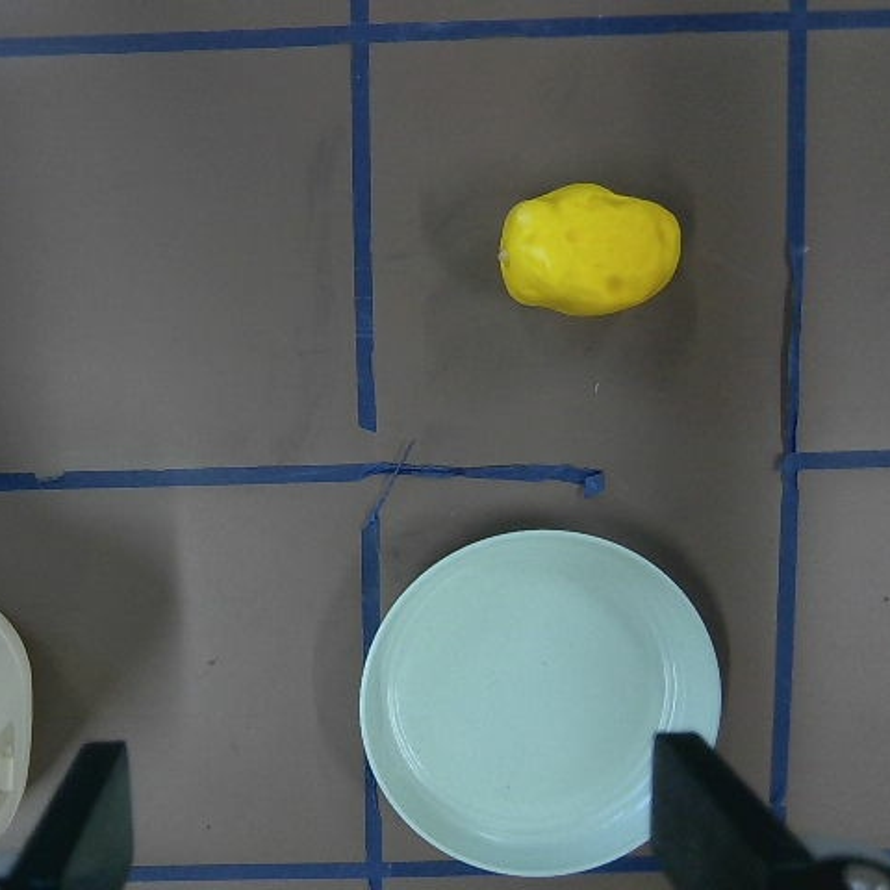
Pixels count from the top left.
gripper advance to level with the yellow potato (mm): 272
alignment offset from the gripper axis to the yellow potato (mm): 120 right, 129 up
